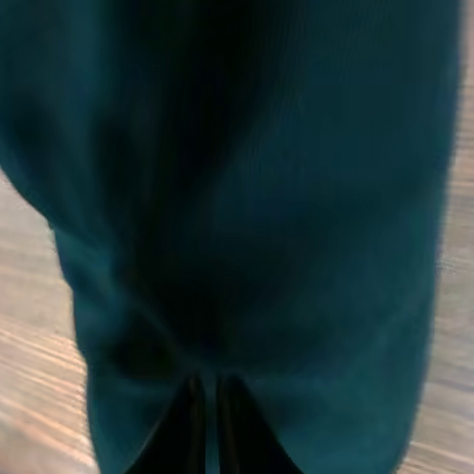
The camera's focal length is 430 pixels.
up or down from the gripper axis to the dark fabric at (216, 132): up
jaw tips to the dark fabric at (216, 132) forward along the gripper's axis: 3.1 in
